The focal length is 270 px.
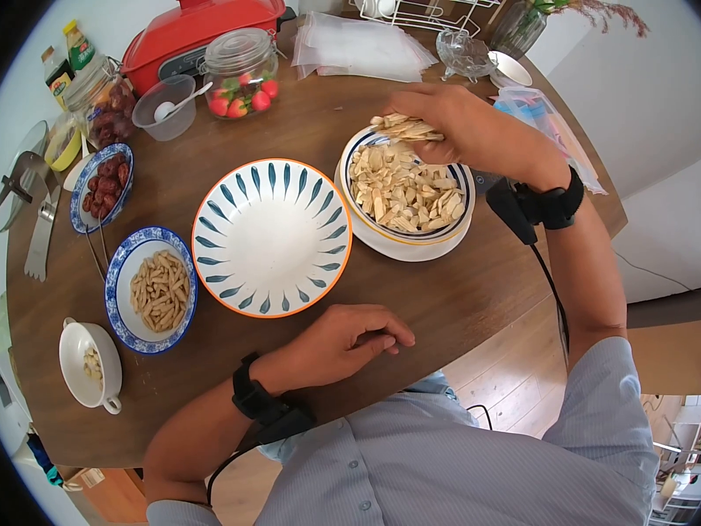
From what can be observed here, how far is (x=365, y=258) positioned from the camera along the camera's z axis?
0.326m

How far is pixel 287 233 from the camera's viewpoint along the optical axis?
0.316m

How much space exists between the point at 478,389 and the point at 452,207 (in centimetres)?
112.1

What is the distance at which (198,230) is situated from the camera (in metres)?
0.261

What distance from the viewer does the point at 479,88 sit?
0.448m

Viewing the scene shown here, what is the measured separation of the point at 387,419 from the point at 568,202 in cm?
32.2

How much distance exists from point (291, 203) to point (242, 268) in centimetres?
10.0

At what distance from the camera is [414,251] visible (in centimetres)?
32.9

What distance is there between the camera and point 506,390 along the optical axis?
1.092 meters

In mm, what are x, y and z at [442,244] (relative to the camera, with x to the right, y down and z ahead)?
(119, -24, 334)

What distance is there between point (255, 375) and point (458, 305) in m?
0.267

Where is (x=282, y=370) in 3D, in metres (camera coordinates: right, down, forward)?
(-0.065, 0.101, 0.233)

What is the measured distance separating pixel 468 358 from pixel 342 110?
1.104 m

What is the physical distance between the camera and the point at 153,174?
318 mm

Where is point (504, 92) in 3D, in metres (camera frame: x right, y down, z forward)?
(0.275, -0.314, 0.356)

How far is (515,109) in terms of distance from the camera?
348 millimetres

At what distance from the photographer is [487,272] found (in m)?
0.359
